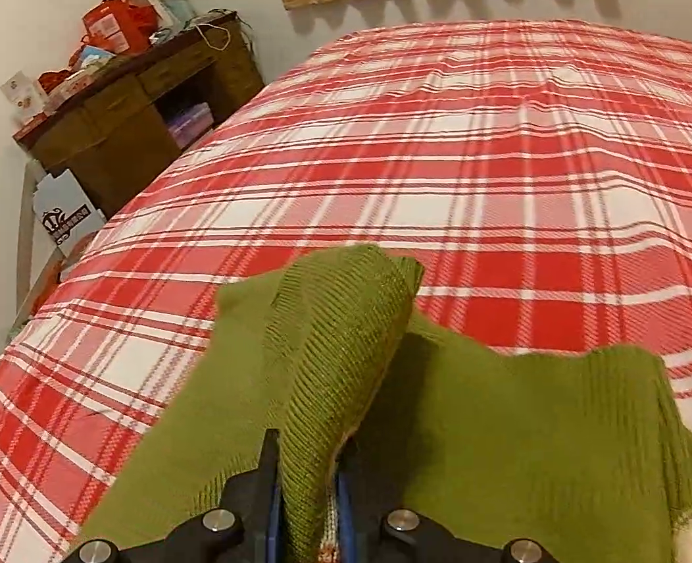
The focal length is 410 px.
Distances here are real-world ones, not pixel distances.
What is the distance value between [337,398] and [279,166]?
34.7 centimetres

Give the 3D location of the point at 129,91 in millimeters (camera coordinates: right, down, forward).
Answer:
(-827, -793, 1316)

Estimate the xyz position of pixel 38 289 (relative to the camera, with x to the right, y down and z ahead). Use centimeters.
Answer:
(-141.9, -1.2, 148.6)

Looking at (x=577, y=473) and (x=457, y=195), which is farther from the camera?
(x=457, y=195)

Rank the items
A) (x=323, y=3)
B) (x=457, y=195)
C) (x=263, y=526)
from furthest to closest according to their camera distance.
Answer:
(x=323, y=3)
(x=457, y=195)
(x=263, y=526)

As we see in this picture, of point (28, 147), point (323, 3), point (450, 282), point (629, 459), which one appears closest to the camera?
point (629, 459)

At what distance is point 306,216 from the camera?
0.316 metres

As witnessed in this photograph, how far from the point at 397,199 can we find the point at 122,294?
0.788 ft

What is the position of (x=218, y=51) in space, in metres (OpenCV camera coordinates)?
(-0.596, -1.173, 1.716)

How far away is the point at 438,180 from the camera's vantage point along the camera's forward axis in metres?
0.307

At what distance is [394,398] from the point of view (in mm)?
170

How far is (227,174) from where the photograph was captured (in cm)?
43.0

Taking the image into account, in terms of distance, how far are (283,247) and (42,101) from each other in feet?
5.836

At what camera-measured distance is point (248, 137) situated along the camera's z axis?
511 millimetres

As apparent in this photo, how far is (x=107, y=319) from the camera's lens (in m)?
0.290

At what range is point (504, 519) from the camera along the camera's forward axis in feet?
0.409

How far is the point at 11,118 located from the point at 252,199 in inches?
72.52

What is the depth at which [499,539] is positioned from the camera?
119 mm

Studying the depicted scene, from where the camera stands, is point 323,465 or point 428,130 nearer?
point 323,465

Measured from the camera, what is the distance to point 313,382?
9.9 cm

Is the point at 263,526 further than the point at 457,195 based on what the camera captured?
No

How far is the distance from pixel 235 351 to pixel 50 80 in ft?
6.592

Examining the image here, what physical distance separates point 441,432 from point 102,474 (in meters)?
0.187
